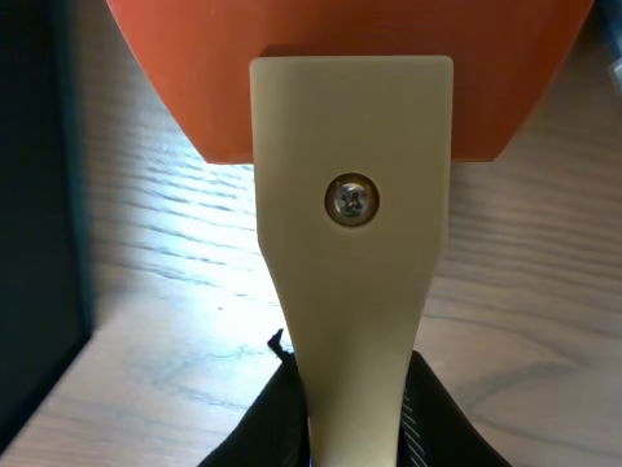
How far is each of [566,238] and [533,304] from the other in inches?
1.21

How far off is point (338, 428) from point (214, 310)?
10.5 centimetres

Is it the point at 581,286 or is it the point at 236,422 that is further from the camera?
the point at 236,422

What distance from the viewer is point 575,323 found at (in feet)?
0.534

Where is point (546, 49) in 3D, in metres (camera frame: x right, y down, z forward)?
(0.037, -0.029, 0.062)

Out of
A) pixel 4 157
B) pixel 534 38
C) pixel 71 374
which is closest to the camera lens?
pixel 534 38

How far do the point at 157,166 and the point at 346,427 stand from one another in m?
0.107

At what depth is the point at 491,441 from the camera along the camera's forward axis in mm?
201

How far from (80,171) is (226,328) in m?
0.080

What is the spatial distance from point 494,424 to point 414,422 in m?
0.157

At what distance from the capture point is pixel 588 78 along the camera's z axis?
0.120m

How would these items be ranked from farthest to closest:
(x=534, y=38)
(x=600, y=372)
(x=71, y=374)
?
(x=71, y=374)
(x=600, y=372)
(x=534, y=38)

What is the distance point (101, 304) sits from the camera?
0.179m

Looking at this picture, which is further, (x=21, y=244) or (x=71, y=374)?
(x=71, y=374)

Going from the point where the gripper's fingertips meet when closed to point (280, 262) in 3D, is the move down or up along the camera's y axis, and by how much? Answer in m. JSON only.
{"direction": "up", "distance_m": 0.030}

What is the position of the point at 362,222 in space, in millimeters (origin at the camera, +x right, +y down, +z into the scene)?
(8, -2, 65)

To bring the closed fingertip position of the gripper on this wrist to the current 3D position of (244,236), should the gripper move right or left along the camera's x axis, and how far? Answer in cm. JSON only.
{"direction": "left", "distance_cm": 3.2}

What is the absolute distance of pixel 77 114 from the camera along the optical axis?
0.140 meters

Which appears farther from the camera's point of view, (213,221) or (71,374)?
(71,374)

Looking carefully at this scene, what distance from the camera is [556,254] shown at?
0.488ft

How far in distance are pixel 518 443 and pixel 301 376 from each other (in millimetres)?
179

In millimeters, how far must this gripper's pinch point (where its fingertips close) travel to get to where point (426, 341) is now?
90

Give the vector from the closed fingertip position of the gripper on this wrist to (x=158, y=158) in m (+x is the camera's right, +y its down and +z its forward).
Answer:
(-0.059, -0.059, 0.051)

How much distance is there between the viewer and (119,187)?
152mm

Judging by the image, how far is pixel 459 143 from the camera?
6.9cm

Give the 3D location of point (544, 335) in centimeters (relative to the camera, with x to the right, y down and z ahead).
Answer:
(9.8, 4.3, 16.7)

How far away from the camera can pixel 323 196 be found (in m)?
0.063
